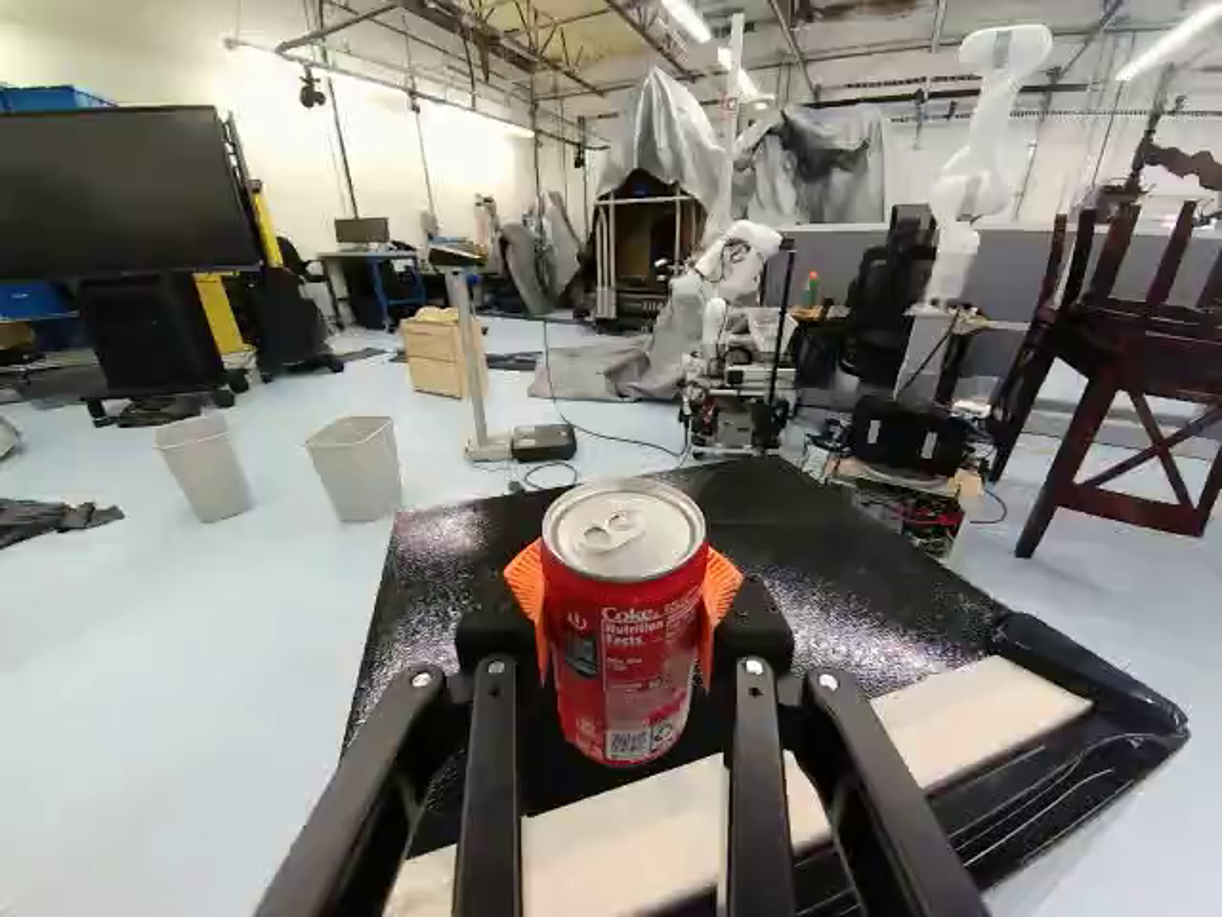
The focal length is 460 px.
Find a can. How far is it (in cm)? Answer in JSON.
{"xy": [625, 549], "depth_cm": 14.4}
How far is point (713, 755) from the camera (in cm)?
25.8
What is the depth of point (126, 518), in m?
2.022
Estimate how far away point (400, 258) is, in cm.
586.5
